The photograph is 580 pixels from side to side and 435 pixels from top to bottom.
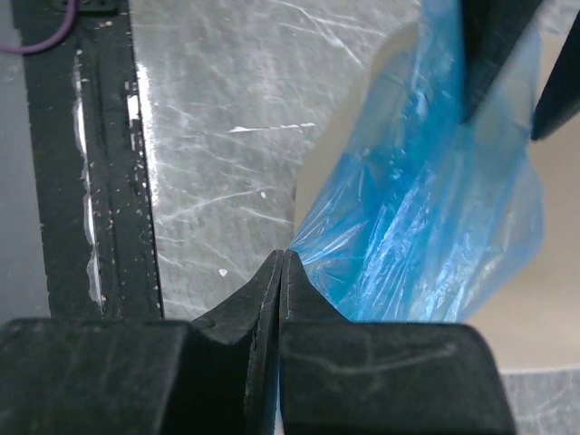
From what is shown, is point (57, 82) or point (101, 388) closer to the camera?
point (101, 388)

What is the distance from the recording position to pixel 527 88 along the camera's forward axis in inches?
7.73

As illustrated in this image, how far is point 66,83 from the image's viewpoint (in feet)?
1.358

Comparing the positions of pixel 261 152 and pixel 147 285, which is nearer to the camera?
pixel 147 285

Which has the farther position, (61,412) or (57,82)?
(57,82)

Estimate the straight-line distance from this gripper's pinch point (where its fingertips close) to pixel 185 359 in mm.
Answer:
115

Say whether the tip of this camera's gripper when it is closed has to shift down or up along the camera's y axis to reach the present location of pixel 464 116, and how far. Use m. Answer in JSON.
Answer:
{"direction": "up", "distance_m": 0.068}

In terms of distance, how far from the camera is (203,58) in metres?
0.450

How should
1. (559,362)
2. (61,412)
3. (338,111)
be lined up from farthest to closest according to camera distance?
(338,111)
(559,362)
(61,412)

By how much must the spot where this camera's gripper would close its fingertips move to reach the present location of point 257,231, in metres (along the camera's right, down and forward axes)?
(-0.043, 0.001, 0.293)

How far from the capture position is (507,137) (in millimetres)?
192

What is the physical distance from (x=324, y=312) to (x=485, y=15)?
146 mm

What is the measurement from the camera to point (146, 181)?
42.4 cm

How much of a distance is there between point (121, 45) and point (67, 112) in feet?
0.345

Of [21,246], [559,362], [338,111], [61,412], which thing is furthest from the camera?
[338,111]

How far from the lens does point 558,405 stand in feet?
1.635

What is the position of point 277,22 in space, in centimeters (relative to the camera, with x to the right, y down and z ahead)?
(-2.5, -25.8, 47.3)

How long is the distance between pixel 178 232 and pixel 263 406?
381 mm

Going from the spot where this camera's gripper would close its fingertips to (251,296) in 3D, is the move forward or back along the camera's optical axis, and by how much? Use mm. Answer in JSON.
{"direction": "back", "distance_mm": 53}

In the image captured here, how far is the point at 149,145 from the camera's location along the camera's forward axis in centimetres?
42.8

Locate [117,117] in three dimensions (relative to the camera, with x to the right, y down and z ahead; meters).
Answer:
(-0.215, -0.118, 0.423)

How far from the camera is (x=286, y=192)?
45.4 cm

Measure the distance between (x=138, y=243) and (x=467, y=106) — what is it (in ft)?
1.217

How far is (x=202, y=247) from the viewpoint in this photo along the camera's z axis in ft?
1.406

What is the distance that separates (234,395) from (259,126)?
42.5 cm

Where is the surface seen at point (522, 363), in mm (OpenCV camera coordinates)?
(129, 85, 202)

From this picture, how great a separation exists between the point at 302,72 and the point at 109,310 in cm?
37.7
